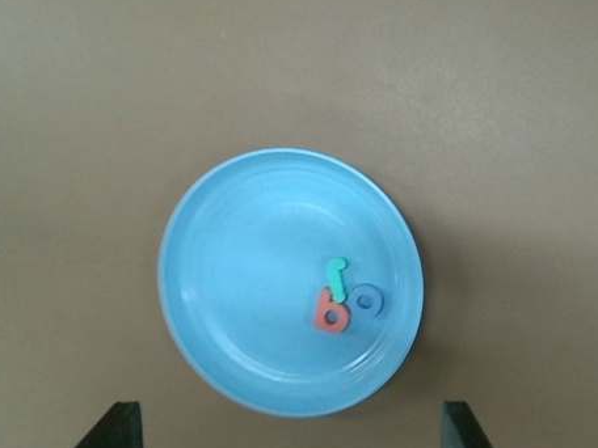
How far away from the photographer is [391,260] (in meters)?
0.36

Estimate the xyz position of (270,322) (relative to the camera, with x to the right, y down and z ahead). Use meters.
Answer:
(-0.021, 0.076, 0.394)

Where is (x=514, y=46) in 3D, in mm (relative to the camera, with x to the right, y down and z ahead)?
(145, -120, 333)

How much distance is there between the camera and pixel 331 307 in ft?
1.23

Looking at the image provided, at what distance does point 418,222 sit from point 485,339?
9.9 cm

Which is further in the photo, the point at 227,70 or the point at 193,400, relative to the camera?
the point at 193,400

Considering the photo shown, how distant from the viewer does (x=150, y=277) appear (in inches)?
16.67

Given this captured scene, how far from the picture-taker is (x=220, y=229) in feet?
1.29

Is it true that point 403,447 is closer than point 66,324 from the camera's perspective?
Yes

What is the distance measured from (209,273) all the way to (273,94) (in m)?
0.14

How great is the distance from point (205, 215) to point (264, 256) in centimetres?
5.4

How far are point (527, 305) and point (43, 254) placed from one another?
393mm

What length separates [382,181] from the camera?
0.37 meters

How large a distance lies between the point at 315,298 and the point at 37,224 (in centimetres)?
24.9

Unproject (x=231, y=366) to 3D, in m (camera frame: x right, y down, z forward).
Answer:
(-0.052, 0.111, 0.399)

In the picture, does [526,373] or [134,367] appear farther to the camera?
[134,367]

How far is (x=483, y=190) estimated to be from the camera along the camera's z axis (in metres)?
0.35

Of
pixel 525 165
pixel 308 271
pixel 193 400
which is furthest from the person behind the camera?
pixel 193 400

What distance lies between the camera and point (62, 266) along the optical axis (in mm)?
443

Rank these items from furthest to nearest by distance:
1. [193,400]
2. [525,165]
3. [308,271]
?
[193,400]
[308,271]
[525,165]

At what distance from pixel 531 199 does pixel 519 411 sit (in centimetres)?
15.6

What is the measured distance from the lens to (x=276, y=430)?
1.353ft

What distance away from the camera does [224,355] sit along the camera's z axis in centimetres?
40.1
